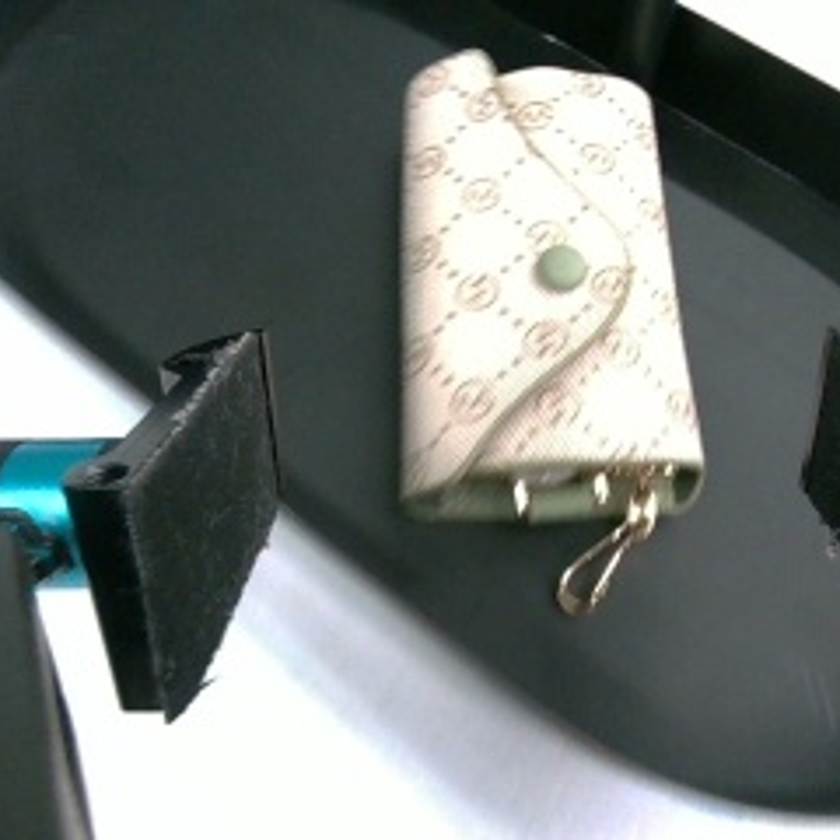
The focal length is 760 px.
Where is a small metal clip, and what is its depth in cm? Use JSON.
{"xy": [603, 554], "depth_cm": 16.5}
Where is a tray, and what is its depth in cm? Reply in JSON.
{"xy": [152, 145], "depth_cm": 20.2}
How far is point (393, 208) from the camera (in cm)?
19.7
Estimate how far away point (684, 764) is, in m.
0.15
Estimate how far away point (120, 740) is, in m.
0.15
